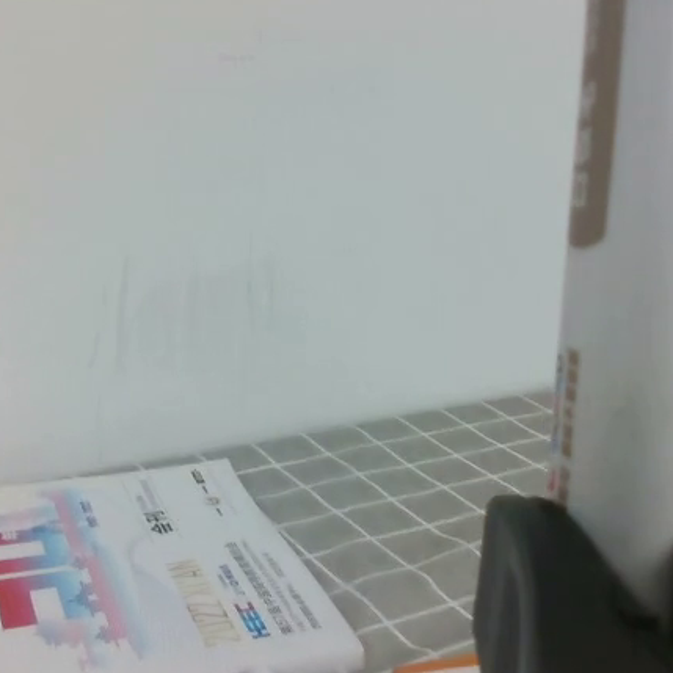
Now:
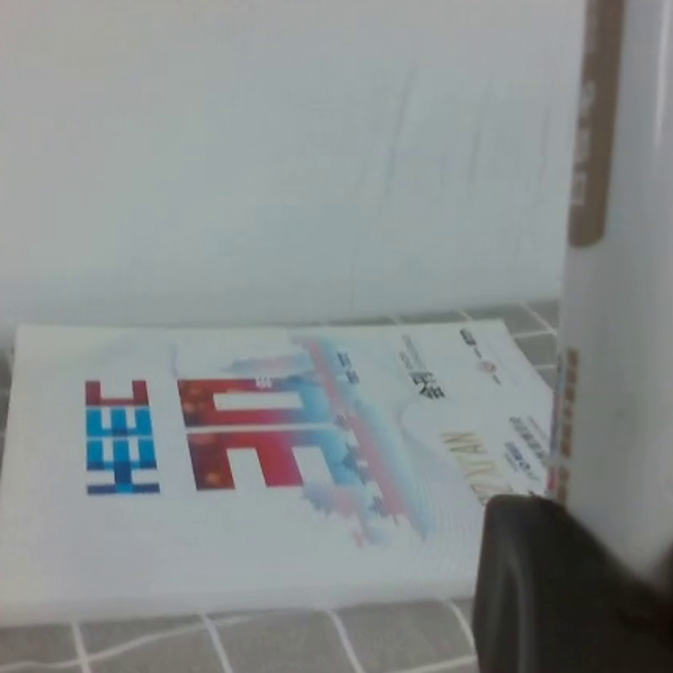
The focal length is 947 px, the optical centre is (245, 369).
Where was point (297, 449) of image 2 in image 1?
[34, 592]
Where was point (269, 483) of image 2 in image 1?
[5, 626]
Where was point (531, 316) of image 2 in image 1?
[258, 453]
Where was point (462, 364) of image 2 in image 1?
[190, 501]
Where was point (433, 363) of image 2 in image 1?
[166, 502]
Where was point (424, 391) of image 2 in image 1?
[155, 527]
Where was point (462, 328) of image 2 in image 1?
[193, 469]
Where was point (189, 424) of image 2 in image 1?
out of view
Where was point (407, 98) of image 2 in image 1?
[126, 278]
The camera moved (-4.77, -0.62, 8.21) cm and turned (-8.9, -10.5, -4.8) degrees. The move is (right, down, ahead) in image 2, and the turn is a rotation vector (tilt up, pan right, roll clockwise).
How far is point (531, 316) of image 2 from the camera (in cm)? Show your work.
In image 1: (258, 453)
Lens distortion: small
With the camera's turn undone = (258, 453) rotated by (8.9, 10.5, 4.8) degrees = (433, 314)
Disparity in x = 433 - 531 = -98 px
Pixels from centre = 433 - 245 = 188 px
Depth = (focal length * move right - pixels from centre * move ahead) / disparity = (947 * (-4.77) - 188 * 8.21) / (-98) = (-4517.19 - 1543.48) / (-98) = -6060.67 / (-98) = 61.8 cm
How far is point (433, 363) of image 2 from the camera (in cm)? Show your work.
In image 1: (166, 502)
Lens distortion: small
With the camera's turn undone = (166, 502) rotated by (8.9, 10.5, 4.8) degrees = (335, 354)
Disparity in x = 335 - 433 = -98 px
Pixels from centre = 335 - 245 = 90 px
Depth = (focal length * move right - pixels from centre * move ahead) / disparity = (947 * (-4.77) - 90 * 8.21) / (-98) = (-4517.19 - 738.9) / (-98) = -5256.09 / (-98) = 53.6 cm
